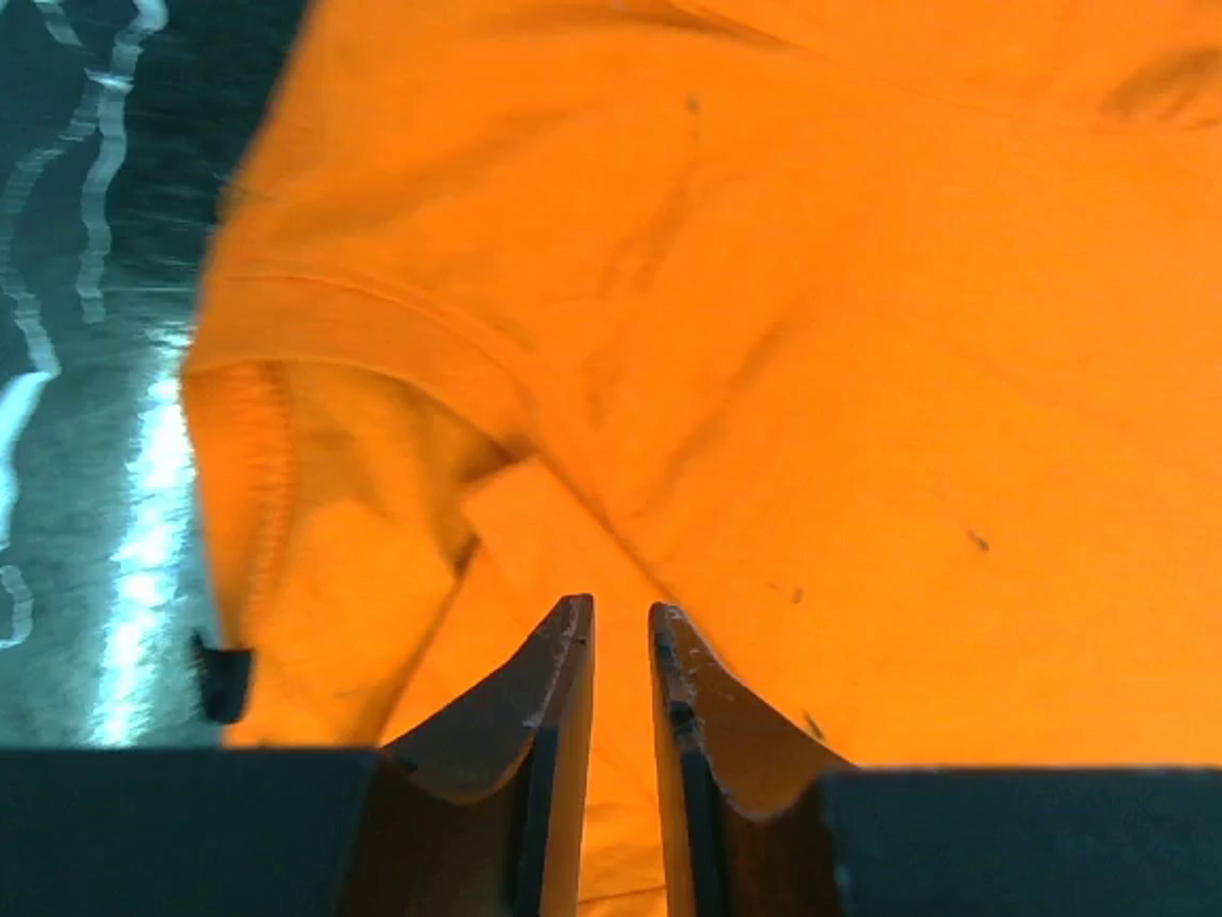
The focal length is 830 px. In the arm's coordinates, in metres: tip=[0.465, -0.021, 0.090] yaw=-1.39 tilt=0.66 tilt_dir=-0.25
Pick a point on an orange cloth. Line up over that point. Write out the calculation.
Orange cloth: at (852, 329)
Spot straight below the gripper: (539, 519)
Gap right in the picture ≈ 0.088 m
Gap up in the picture ≈ 0.048 m
Picture right, in the arm's axes = (cos(yaw), sin(yaw)) = (cos(-1.39), sin(-1.39)) = (0.180, -0.984)
Picture up, in the arm's axes = (-sin(yaw), cos(yaw)) = (0.984, 0.180)
Move = gap right × picture right + gap up × picture up = 0.088 × (0.180, -0.984) + 0.048 × (0.984, 0.180) = (0.063, -0.078) m
Goal = tip + move = (0.465, -0.021) + (0.063, -0.078) = (0.528, -0.099) m
Length of the move = √(0.063² + (-0.078)²) = 0.100 m
Lined up before moving (within 0.02 m)? 0.100 ≥ 0.02, so no
